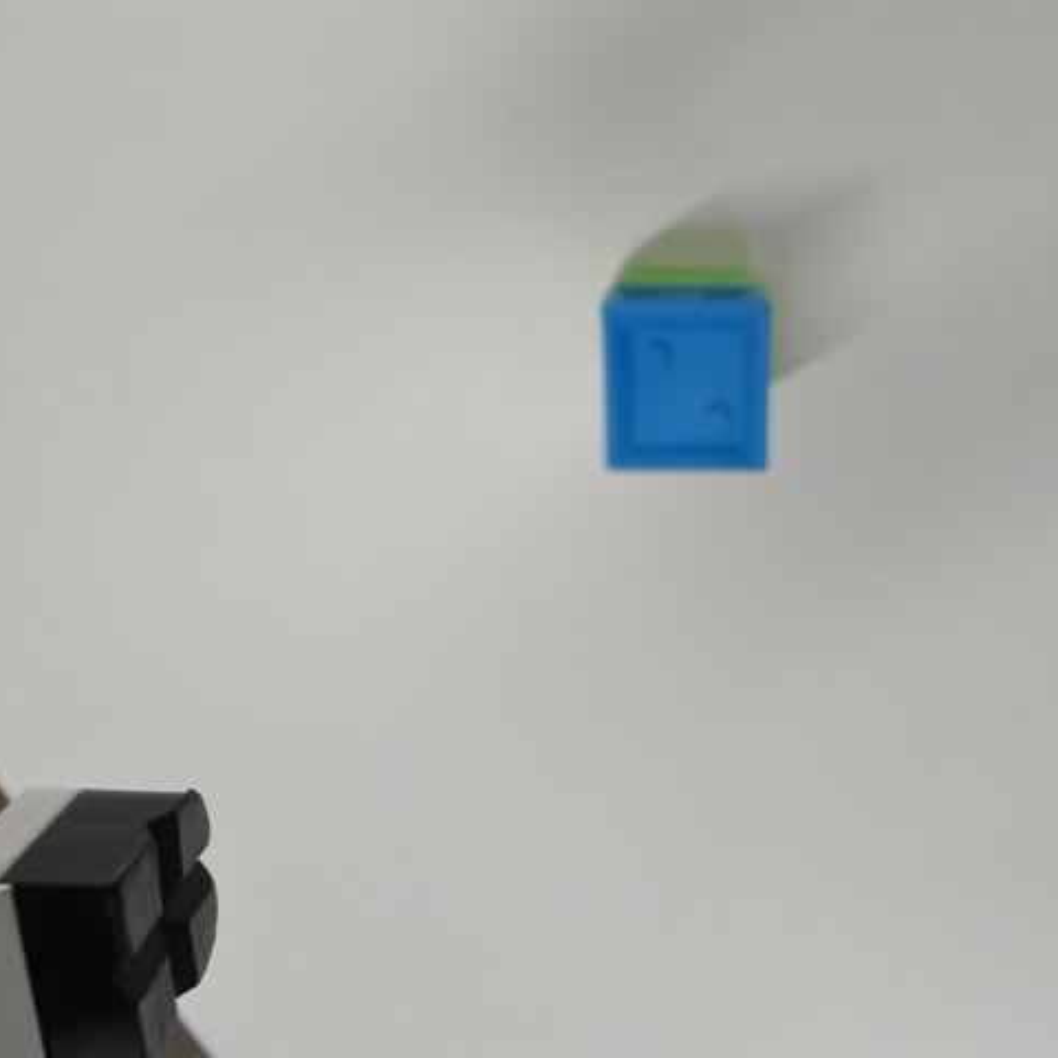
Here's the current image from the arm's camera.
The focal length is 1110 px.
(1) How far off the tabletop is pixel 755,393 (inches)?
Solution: 4.1 in
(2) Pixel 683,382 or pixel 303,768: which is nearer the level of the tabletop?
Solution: pixel 303,768
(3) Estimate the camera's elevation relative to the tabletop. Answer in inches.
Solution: 18.1 in
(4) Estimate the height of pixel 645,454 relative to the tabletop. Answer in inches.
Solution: 4.1 in
